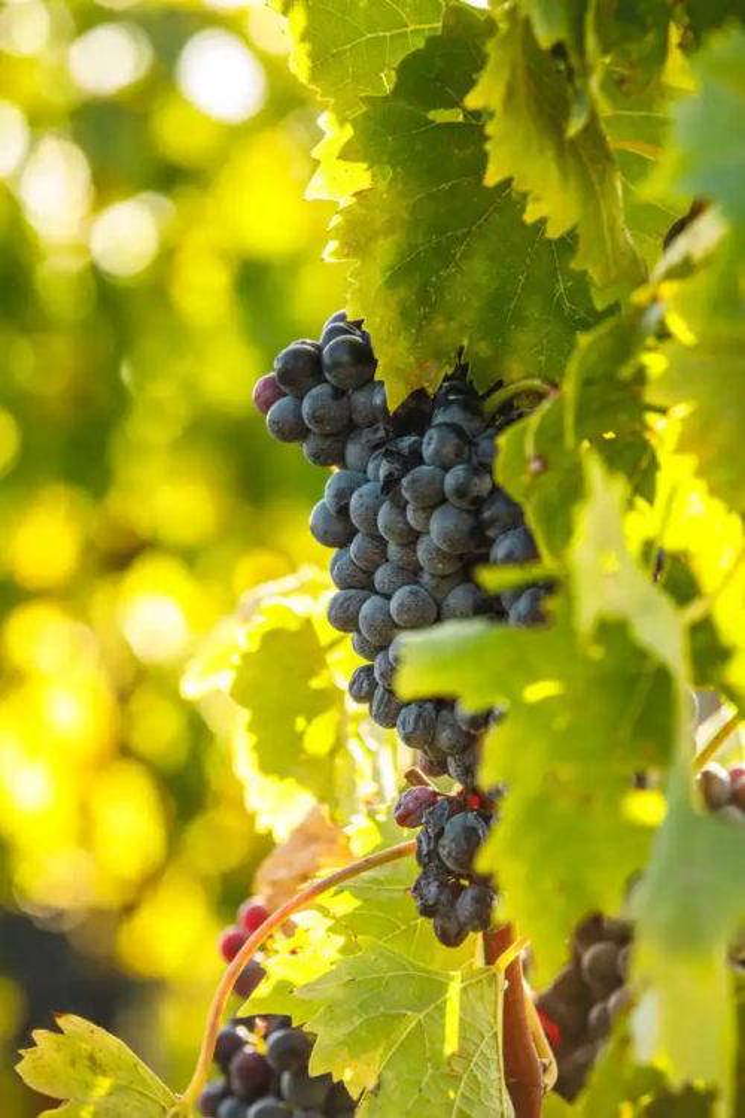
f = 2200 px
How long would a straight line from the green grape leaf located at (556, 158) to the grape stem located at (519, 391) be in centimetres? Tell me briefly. 6.8 centimetres
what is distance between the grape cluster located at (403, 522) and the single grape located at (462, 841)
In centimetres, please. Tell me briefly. Best guess: 8.3 centimetres.
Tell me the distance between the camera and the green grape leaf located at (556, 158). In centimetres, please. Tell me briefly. Depth: 51.4 centimetres.
